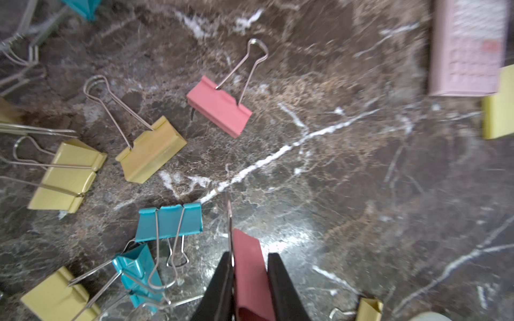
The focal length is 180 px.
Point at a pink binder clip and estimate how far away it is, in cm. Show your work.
Position in the image: (211, 100)
Edge pixels: (209, 119), (265, 45)
Size in the image = √((265 - 209)² + (119 - 45)²) = 93 px
Actual size ≈ 8.3 cm
Depth = focal length · actual size / size in the image = 180 · 8.3 / 93 = 16.1 cm
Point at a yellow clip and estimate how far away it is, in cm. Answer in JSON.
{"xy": [72, 179], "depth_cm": 13.8}
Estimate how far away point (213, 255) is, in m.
0.176
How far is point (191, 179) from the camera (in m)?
0.166
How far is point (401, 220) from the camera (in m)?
0.214
